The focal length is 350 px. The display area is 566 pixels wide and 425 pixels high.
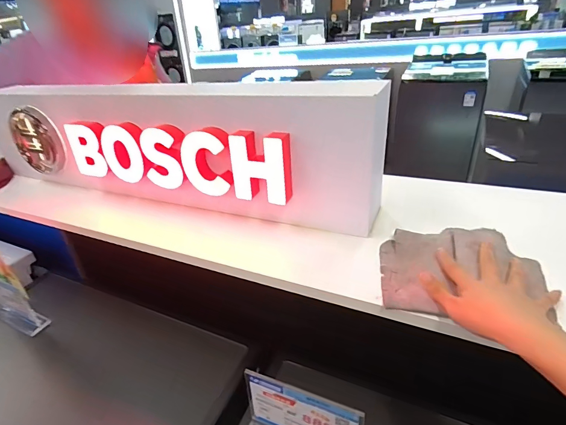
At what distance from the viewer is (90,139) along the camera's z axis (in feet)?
2.066

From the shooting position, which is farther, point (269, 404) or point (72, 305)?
point (72, 305)

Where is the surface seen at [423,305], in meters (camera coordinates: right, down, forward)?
(0.150, 0.100, 0.395)

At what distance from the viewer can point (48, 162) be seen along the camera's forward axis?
76.9 centimetres

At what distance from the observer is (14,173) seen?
2.836ft

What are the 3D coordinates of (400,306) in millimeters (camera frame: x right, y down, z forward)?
(129, 103, 403)

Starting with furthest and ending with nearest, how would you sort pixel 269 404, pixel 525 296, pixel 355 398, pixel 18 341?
pixel 18 341 → pixel 355 398 → pixel 269 404 → pixel 525 296

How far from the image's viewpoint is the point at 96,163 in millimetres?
653

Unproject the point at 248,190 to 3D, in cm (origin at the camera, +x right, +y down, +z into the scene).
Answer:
(-5.4, -3.4, 53.5)

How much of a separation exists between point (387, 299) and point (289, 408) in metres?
0.190

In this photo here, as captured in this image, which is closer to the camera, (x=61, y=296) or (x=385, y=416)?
(x=385, y=416)

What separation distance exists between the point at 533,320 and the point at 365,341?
0.273 m

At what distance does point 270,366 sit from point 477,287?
34.8 cm

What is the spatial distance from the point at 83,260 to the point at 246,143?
595 mm

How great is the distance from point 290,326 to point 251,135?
1.096 ft

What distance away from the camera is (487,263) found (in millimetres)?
429

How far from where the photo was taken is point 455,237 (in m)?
0.478

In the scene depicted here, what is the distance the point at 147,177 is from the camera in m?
0.611

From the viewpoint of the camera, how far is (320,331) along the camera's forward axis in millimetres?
597

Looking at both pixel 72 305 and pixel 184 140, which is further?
pixel 72 305

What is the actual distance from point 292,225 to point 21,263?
0.720 m

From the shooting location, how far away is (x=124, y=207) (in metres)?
0.713

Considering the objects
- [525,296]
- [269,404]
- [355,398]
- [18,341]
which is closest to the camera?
[525,296]
